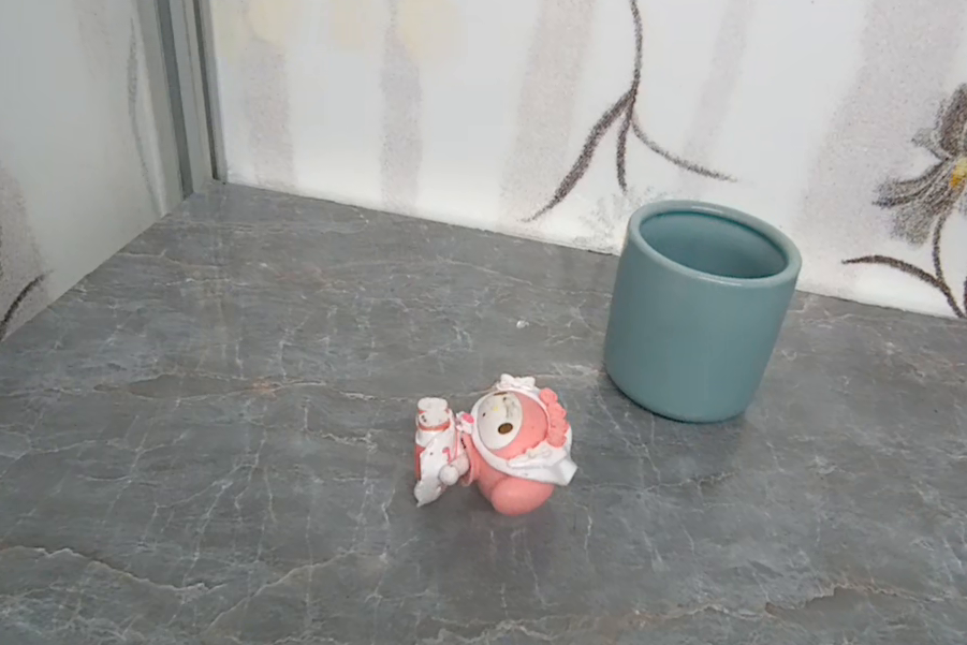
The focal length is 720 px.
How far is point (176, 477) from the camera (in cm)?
27.7
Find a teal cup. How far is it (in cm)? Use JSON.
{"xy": [705, 309], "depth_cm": 29.7}
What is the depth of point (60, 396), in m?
0.307
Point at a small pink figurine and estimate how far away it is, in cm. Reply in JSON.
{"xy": [498, 455], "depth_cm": 25.7}
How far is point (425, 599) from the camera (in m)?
0.246
